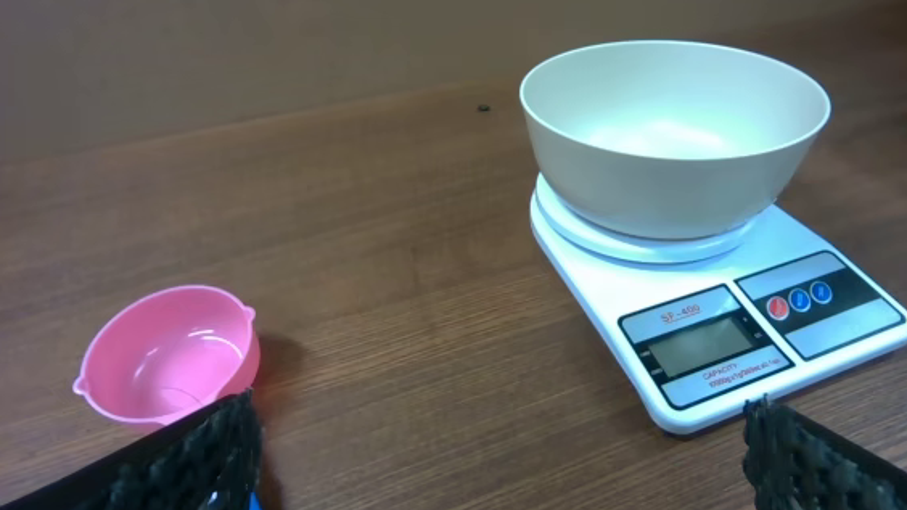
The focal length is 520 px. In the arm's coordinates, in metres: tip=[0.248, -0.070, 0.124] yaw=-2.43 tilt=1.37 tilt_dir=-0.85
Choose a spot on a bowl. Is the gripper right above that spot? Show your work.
Bowl: pixel (676, 126)
Going straight down, the gripper lands: below the image
Offset right in the image ≈ 0.109 m
Offset up in the image ≈ 0.287 m
Image right, in the arm's axes = (cos(yaw), sin(yaw)) = (cos(-2.43), sin(-2.43)) = (-0.757, -0.653)
Image up, in the arm's axes = (-sin(yaw), cos(yaw)) = (0.653, -0.757)
Move = offset right * image right + offset up * image up = 0.109 * (-0.757, -0.653) + 0.287 * (0.653, -0.757) = (0.105, -0.288) m
Goal = tip + move = (0.248, -0.070) + (0.105, -0.288) = (0.353, -0.358) m
Length of the move = sqrt(0.105^2 + (-0.288)^2) = 0.307 m
Lined up (within 0.02 m)? 0.307 >= 0.02, so no
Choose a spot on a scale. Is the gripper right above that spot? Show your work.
Scale: pixel (735, 314)
Going straight down, the gripper lands: below the image
Offset right in the image ≈ 0.108 m
Offset up in the image ≈ 0.136 m
Image right, in the arm's axes = (cos(yaw), sin(yaw)) = (cos(-2.43), sin(-2.43)) = (-0.757, -0.653)
Image up, in the arm's axes = (-sin(yaw), cos(yaw)) = (0.653, -0.757)
Move = offset right * image right + offset up * image up = 0.108 * (-0.757, -0.653) + 0.136 * (0.653, -0.757) = (0.007, -0.173) m
Goal = tip + move = (0.248, -0.070) + (0.007, -0.173) = (0.255, -0.243) m
Length of the move = sqrt(0.007^2 + (-0.173)^2) = 0.173 m
Lined up (within 0.02 m)? 0.173 >= 0.02, so no
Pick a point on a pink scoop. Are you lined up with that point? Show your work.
Pink scoop: pixel (171, 359)
Going straight down, the gripper lands: below the image
Offset right in the image ≈ -0.191 m
Offset up in the image ≈ 0.125 m
Image right, in the arm's axes = (cos(yaw), sin(yaw)) = (cos(-2.43), sin(-2.43)) = (-0.757, -0.653)
Image up, in the arm's axes = (-sin(yaw), cos(yaw)) = (0.653, -0.757)
Move = offset right * image right + offset up * image up = -0.191 * (-0.757, -0.653) + 0.125 * (0.653, -0.757) = (0.226, 0.030) m
Goal = tip + move = (0.248, -0.070) + (0.226, 0.030) = (0.474, -0.040) m
Length of the move = sqrt(0.226^2 + 0.030^2) = 0.228 m
Lined up (within 0.02 m)? 0.228 >= 0.02, so no
